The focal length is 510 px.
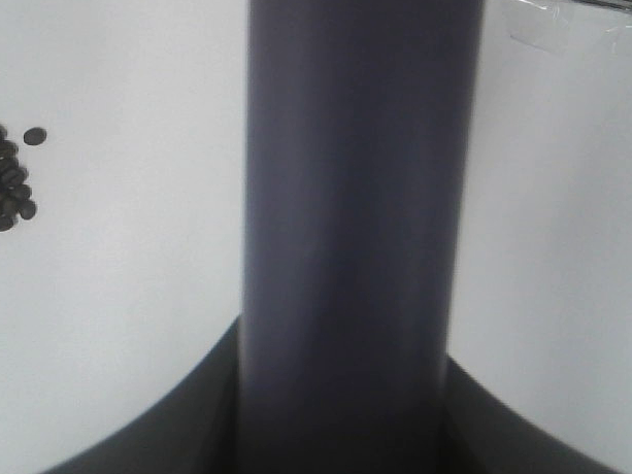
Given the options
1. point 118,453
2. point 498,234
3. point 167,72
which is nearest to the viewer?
point 118,453

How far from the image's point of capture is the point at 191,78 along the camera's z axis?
10.01 inches

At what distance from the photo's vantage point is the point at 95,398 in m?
0.29

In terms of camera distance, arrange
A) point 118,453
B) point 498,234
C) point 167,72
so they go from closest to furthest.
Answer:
point 118,453, point 167,72, point 498,234

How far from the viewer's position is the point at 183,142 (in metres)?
0.26

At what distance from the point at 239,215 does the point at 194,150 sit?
0.133 ft

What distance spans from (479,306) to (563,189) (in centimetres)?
7.9

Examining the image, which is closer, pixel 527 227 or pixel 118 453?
pixel 118 453

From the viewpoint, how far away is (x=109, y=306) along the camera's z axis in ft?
0.92

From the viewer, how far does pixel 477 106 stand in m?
0.27

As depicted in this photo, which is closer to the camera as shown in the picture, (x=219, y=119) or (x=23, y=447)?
(x=219, y=119)

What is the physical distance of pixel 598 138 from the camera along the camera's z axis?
27.4 cm

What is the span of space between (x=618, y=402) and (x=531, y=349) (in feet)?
0.22

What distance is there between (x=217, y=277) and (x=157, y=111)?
91mm

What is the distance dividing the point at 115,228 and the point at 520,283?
22.2 centimetres

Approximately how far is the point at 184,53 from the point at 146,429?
0.702ft

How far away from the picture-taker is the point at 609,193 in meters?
0.28

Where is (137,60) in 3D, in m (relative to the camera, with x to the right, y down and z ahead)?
(-0.087, -0.086, 0.251)

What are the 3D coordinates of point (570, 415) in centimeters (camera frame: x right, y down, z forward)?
(15.2, 10.6, 31.4)

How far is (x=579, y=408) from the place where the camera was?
313mm

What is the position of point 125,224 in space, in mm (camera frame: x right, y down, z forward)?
(-99, -7, 270)

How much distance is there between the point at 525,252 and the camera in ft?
0.94

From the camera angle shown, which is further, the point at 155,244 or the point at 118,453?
the point at 155,244
